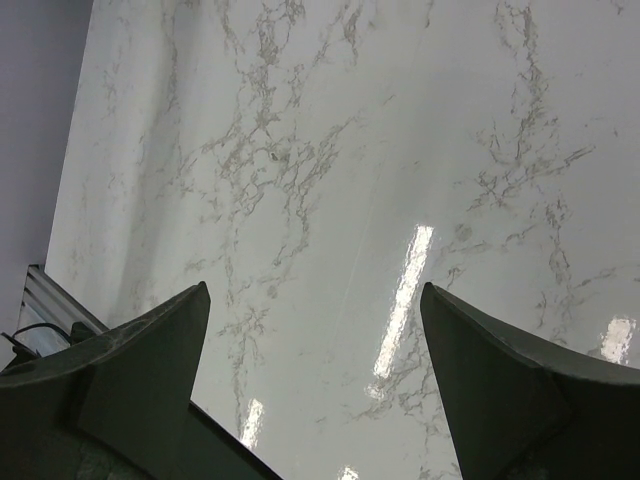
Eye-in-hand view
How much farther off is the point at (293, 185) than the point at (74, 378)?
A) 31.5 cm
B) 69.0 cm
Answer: A
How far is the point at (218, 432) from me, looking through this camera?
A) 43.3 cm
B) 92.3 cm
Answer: A
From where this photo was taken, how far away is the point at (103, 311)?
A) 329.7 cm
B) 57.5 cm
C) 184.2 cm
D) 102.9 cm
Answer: B
